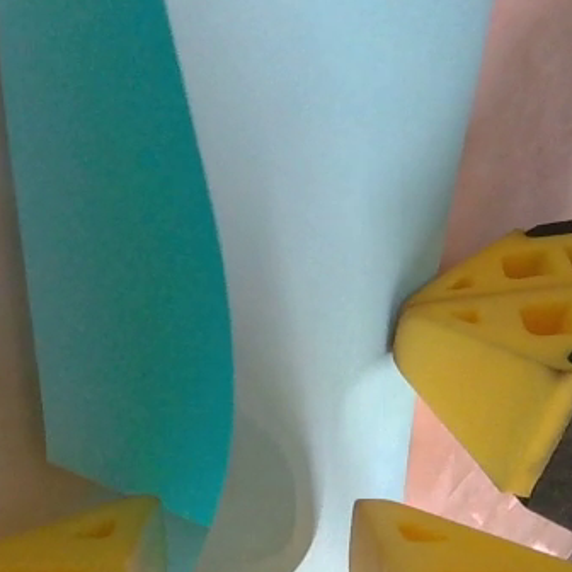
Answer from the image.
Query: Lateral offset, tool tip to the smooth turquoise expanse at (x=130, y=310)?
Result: left 1.7 cm
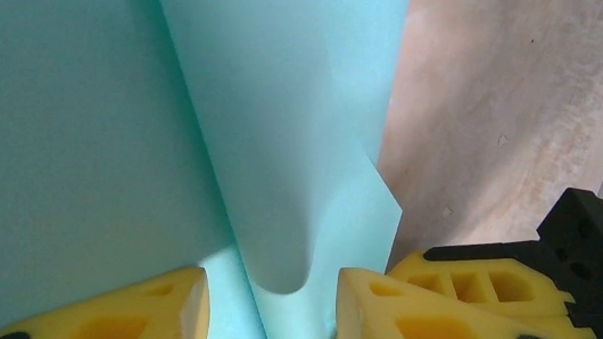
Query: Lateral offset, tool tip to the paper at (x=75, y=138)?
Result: left 2.9 cm
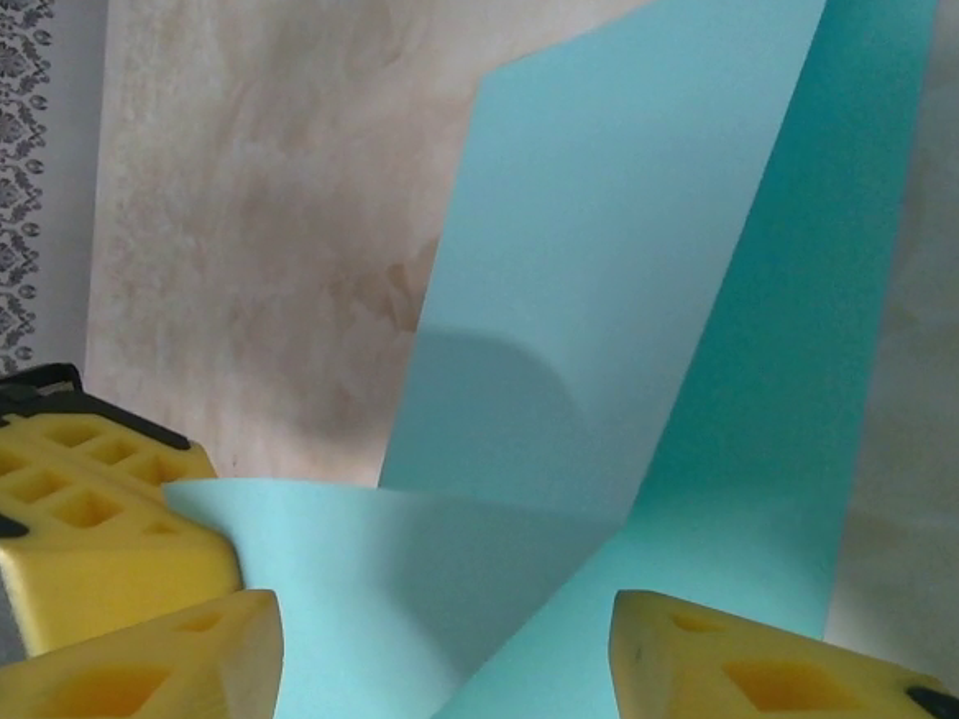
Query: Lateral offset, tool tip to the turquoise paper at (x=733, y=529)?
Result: right 4.9 cm
